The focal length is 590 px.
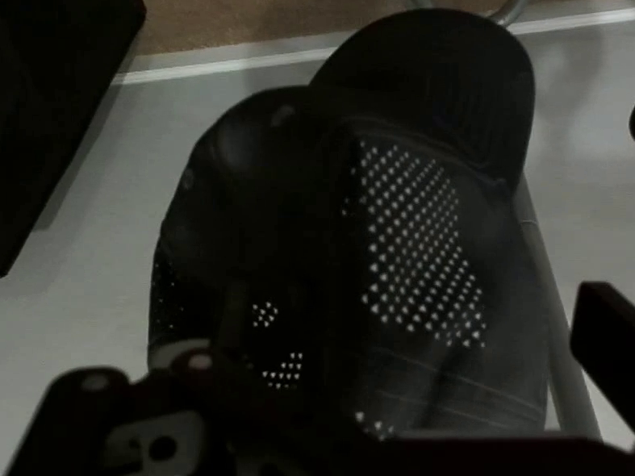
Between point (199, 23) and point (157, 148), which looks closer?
point (157, 148)

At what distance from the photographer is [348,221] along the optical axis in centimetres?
16.3

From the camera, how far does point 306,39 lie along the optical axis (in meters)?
1.256

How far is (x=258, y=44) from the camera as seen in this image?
50.06 inches

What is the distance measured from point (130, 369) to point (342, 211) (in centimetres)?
64.5

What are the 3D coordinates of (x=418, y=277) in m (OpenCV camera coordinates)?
(0.028, 0.011, 0.164)

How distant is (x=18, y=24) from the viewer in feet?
2.668

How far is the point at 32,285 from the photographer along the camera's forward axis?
2.863 ft

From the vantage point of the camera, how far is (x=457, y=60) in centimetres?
25.2

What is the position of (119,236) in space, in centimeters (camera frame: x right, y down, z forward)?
(-30.9, -0.2, 92.0)

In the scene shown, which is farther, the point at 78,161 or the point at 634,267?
the point at 78,161

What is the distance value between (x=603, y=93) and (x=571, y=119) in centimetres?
8.4

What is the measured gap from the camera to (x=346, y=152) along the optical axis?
0.170 m

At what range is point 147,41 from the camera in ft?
4.198

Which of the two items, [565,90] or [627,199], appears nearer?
[627,199]

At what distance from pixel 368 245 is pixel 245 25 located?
117.9 centimetres

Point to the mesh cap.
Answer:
(424, 243)

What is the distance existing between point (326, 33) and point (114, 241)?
640mm
